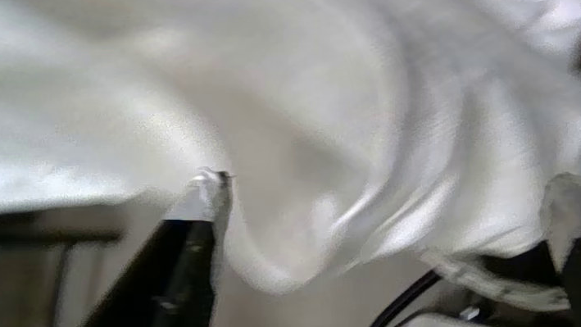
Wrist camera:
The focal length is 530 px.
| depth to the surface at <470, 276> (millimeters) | 462 |
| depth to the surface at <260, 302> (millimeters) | 1045 |
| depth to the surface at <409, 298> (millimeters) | 812 |
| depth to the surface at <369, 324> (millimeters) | 898 |
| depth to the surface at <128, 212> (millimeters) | 1320 |
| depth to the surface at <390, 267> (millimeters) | 874 |
